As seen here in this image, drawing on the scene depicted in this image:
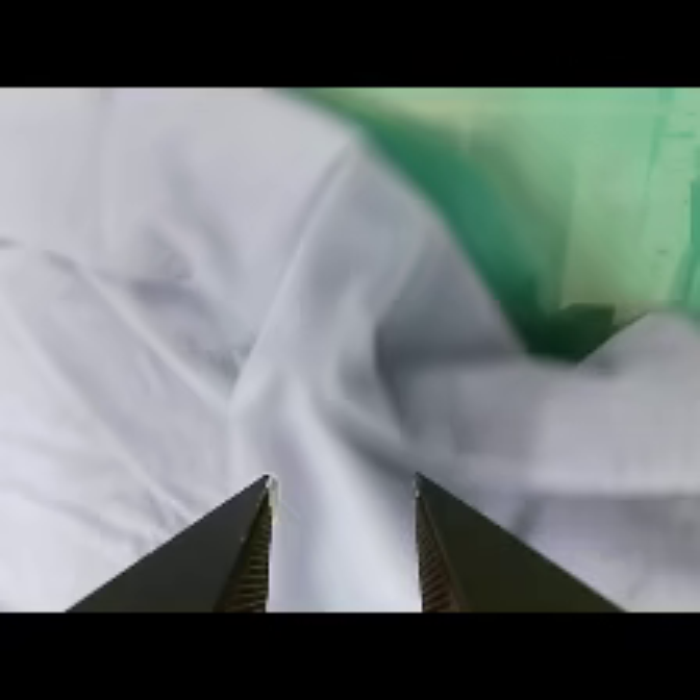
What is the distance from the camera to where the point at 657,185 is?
222 mm

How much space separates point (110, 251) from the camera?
0.32 m

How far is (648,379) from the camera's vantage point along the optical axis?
23.3 centimetres

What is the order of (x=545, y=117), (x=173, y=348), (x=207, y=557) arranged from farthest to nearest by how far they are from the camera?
1. (x=173, y=348)
2. (x=545, y=117)
3. (x=207, y=557)

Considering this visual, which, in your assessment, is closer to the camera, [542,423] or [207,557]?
[207,557]

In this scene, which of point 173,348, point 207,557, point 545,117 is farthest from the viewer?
point 173,348

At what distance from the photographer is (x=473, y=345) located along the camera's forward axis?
258 millimetres

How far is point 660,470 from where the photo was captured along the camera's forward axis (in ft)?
0.78

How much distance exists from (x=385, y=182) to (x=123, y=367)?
151 mm

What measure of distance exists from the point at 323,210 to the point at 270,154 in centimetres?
3.1

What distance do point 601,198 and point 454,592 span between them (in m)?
0.15

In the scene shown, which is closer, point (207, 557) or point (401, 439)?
point (207, 557)

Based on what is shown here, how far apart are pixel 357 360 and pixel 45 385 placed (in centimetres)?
17.1

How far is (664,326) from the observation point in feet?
0.75

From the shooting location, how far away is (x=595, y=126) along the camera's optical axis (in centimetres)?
22.6

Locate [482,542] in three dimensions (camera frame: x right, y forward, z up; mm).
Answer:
(32, 129, -28)

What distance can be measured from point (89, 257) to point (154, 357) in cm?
5.5

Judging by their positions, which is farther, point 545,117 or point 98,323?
point 98,323

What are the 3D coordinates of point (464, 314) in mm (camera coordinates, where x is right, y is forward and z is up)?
(57, 257, 27)

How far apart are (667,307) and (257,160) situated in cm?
15.5

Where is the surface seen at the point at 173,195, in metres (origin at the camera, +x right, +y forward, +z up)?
(-0.054, 0.299, 0.081)

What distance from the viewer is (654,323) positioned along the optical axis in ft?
0.75

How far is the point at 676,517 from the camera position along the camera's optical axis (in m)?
0.24
